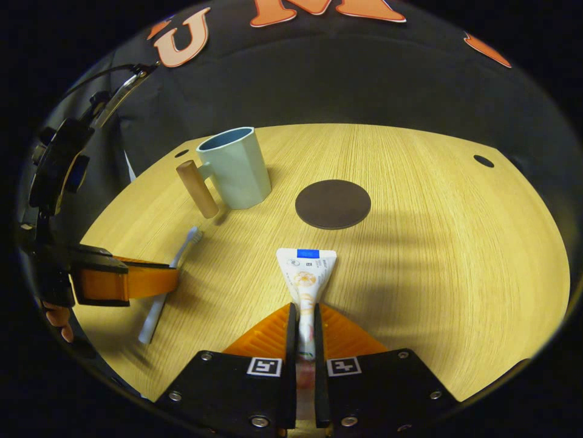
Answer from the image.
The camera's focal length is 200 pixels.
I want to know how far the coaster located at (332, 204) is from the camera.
221 mm.
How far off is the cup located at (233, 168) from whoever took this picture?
204 mm.
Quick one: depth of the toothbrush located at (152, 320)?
140 mm.
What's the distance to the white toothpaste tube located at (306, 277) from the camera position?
143 mm.
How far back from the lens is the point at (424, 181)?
221 mm.
